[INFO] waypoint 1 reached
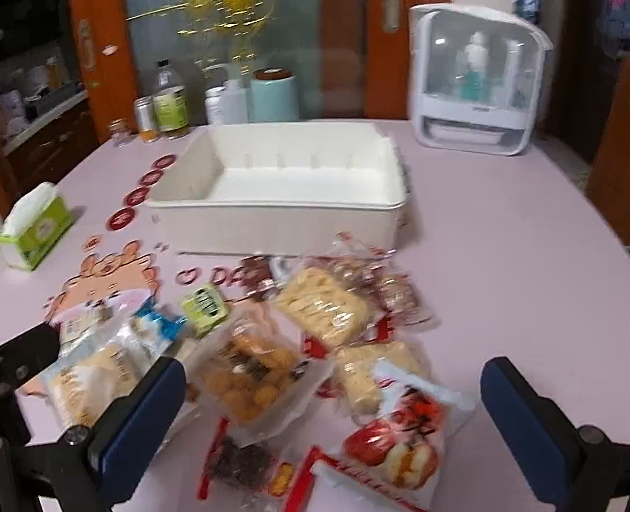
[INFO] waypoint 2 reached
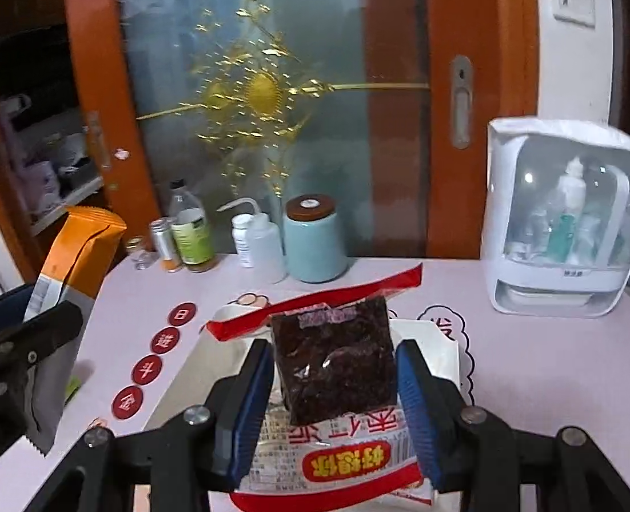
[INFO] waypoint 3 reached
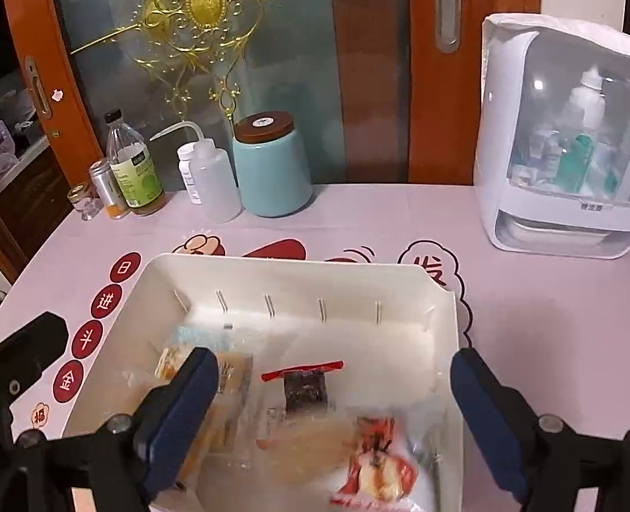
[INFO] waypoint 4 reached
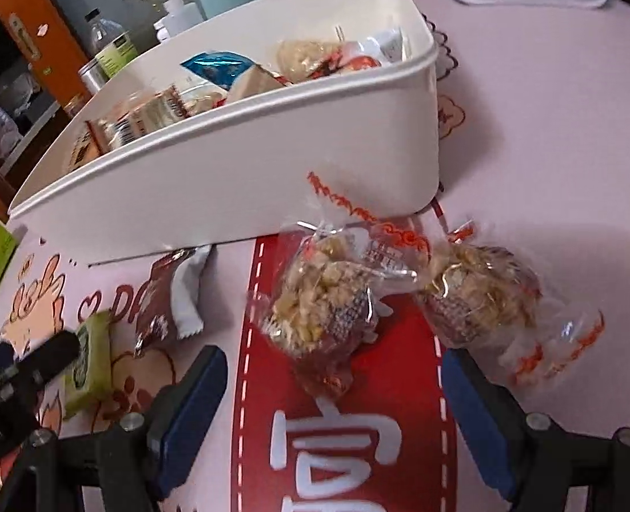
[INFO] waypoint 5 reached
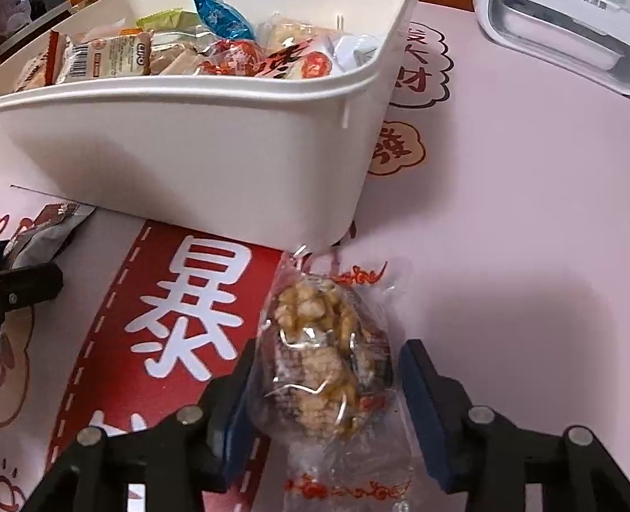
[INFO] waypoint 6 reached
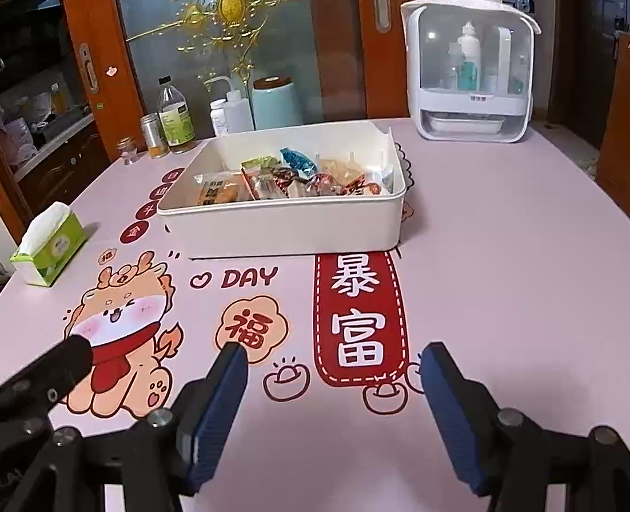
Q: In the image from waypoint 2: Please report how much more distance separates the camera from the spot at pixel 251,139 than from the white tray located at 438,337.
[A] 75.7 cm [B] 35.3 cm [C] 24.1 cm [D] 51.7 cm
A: [C]
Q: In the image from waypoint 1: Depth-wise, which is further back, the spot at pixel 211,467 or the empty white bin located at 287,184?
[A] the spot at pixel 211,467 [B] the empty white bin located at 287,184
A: [B]
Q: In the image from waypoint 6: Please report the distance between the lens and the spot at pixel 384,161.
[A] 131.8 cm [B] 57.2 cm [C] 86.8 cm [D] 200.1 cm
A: [B]
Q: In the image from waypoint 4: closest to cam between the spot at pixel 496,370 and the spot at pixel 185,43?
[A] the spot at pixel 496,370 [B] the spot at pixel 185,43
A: [A]
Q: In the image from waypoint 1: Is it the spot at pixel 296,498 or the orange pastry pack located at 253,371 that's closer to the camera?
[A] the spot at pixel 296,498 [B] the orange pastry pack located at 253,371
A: [A]
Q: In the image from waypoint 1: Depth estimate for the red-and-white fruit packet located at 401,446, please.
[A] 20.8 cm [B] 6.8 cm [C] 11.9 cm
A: [A]
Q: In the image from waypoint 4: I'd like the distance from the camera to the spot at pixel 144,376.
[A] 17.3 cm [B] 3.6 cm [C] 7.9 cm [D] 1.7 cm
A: [A]
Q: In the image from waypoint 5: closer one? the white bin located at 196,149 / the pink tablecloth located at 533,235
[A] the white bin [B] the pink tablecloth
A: [A]
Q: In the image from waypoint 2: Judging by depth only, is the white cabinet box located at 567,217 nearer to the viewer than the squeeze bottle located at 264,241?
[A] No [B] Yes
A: [B]
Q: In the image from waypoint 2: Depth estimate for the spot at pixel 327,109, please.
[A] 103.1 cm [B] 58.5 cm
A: [B]
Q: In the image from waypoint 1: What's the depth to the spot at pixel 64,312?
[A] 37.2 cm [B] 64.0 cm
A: [A]
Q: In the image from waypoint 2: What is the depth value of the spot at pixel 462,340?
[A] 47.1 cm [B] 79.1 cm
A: [A]
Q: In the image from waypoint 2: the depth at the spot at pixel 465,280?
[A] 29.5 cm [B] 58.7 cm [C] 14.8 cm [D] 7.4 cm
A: [B]
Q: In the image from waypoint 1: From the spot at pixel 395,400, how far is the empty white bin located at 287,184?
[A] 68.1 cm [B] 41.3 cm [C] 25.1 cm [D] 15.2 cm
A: [B]
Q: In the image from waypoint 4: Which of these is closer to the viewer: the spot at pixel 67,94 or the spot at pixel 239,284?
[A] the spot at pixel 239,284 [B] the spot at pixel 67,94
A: [A]
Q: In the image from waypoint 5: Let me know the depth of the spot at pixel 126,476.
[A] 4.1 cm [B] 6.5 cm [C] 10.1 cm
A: [B]
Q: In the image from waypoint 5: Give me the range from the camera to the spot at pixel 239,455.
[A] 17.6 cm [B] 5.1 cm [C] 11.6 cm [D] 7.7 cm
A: [D]
